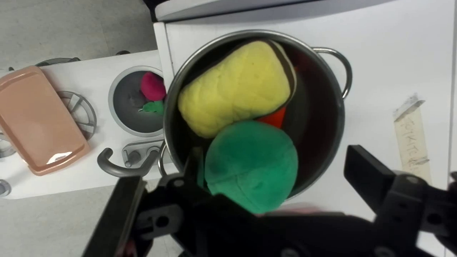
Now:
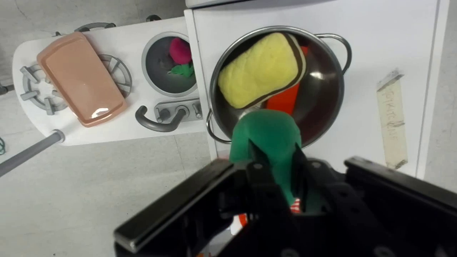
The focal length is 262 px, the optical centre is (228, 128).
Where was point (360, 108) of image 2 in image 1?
[375, 142]
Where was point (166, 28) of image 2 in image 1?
[137, 62]
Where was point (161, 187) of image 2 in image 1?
hidden
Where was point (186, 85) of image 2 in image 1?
[159, 123]
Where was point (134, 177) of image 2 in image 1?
hidden
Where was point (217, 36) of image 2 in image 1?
hidden
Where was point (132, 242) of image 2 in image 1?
on the gripper
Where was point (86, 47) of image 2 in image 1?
[43, 83]
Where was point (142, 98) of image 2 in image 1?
[108, 139]
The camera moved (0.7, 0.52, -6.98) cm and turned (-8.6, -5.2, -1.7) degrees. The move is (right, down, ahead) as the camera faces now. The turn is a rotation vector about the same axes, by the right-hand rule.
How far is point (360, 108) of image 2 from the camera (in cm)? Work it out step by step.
Match in image 1: (375, 142)
Lens distortion: small
Without the rotation = (375, 142) rotated by (8.6, 5.2, 1.7) degrees = (408, 107)
Disparity in x = 408 − 360 = 48 px
Pixels from centre = 408 − 228 = 180 px
Depth = (focal length × move right − pixels from centre × move ahead) / disparity = (262 × 0.7 − 180 × (-6.98)) / 48 = (183.4 − (-1256.4)) / 48 = 1439.8 / 48 = 30.0 cm
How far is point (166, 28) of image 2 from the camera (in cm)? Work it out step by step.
Match in image 1: (137, 62)
Lens distortion: small
Without the rotation = (137, 62) rotated by (8.6, 5.2, 1.7) degrees = (162, 18)
Disparity in y = 18 − 28 = -10 px
Pixels from centre = 18 − 128 = -110 px
Depth = (focal length × move down − pixels from centre × move ahead) / disparity = (262 × 0.52 − (-110) × (-6.98)) / (-10) = (136.24 − 767.8) / (-10) = -631.56 / (-10) = 63.2 cm
